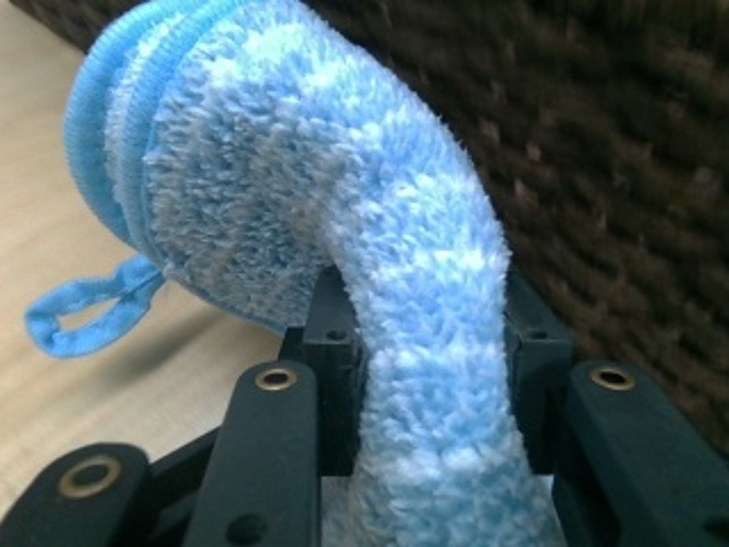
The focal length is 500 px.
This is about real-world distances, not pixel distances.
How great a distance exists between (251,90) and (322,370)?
4.7cm

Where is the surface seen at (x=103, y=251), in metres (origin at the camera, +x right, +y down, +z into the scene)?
(-0.096, -0.008, 0.181)

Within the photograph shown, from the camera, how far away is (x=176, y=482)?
67 mm

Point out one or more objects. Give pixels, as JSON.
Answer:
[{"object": "basket wall", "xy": [682, 172]}]

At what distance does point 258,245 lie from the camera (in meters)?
0.097

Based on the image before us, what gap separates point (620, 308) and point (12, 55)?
0.285 meters

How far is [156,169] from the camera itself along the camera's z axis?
0.089 metres

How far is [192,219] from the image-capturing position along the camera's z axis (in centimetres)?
9.5

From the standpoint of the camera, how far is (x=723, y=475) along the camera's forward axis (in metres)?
0.054

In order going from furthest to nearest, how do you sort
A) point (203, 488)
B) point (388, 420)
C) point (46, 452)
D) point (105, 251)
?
point (105, 251)
point (46, 452)
point (388, 420)
point (203, 488)

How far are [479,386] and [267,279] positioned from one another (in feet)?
0.165

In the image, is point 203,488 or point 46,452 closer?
point 203,488

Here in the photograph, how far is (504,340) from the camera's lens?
80mm

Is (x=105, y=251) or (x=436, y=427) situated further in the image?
(x=105, y=251)

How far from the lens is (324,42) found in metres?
0.084

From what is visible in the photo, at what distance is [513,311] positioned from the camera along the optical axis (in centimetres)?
8.4

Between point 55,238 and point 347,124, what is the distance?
15.4 cm

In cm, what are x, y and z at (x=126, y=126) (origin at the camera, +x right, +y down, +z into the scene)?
(-4.2, -2.6, 8.7)
